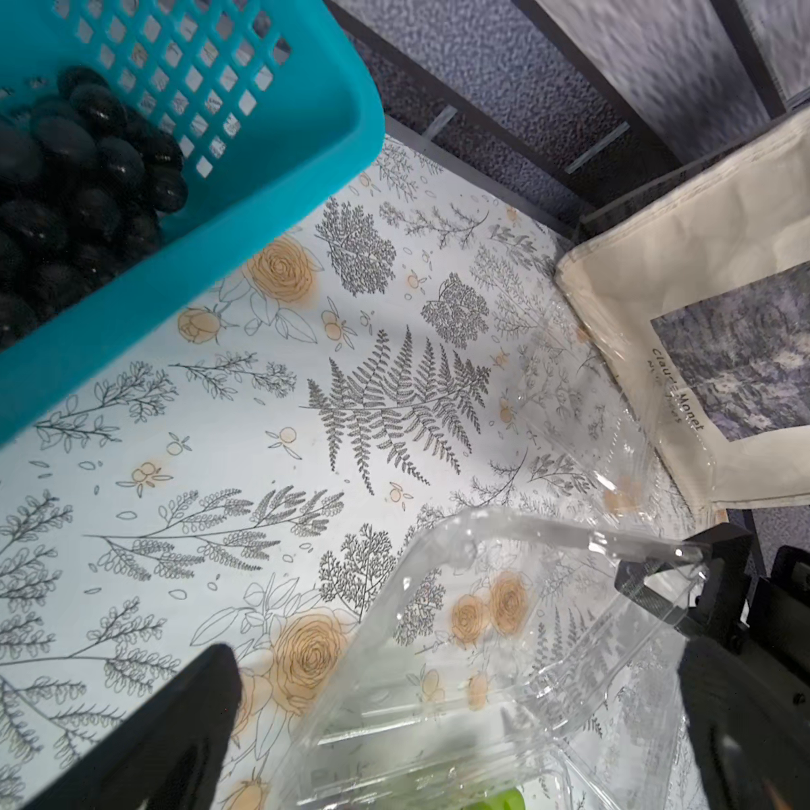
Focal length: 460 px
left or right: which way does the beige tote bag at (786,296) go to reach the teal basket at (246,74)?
Left
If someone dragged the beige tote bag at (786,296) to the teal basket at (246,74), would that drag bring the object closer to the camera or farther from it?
Closer
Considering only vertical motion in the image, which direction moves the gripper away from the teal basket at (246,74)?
Down
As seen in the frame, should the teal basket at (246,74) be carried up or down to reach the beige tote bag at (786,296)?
Down
